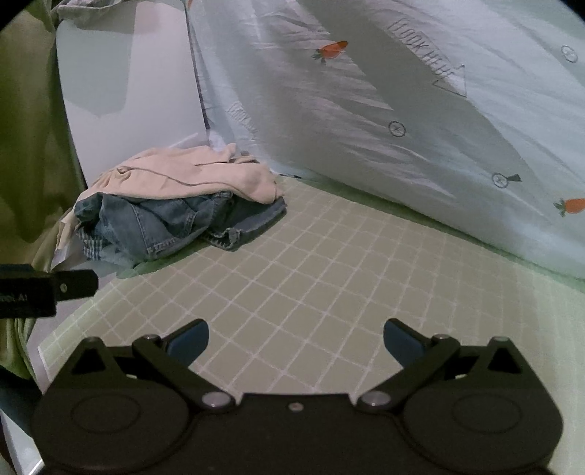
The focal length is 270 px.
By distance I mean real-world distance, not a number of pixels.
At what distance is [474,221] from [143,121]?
80.5cm

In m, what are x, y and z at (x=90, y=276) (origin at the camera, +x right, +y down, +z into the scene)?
(-0.192, 0.019, 0.197)

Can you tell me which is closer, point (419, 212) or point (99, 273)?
point (99, 273)

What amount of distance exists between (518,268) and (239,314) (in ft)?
1.534

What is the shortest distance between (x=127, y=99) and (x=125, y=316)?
1.856 ft

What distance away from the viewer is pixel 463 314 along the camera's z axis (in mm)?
306

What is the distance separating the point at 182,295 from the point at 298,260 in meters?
0.179

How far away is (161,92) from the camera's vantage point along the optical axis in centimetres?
58.3

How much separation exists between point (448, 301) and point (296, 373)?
224mm

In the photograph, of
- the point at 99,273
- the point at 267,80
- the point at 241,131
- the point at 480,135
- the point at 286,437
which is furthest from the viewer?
the point at 241,131

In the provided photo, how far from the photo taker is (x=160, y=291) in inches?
14.42

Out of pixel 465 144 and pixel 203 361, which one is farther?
pixel 465 144

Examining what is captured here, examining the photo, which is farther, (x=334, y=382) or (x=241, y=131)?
(x=241, y=131)

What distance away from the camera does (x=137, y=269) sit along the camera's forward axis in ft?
1.334

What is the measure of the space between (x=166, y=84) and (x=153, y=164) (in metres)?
0.334

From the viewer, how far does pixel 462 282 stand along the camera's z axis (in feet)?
1.153

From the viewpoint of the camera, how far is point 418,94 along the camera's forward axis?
33.2 centimetres

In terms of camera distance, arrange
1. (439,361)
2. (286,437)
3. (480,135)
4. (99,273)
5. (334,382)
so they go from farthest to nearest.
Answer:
(99,273), (480,135), (334,382), (439,361), (286,437)

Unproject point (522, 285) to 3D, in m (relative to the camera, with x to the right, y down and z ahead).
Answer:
(0.369, 0.050, 0.330)

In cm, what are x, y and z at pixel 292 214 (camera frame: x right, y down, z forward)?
(-1.0, -7.8, 51.6)

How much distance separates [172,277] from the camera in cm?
38.9

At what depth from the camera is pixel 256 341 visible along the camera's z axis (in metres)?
0.299

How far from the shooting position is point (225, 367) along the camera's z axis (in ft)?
0.890
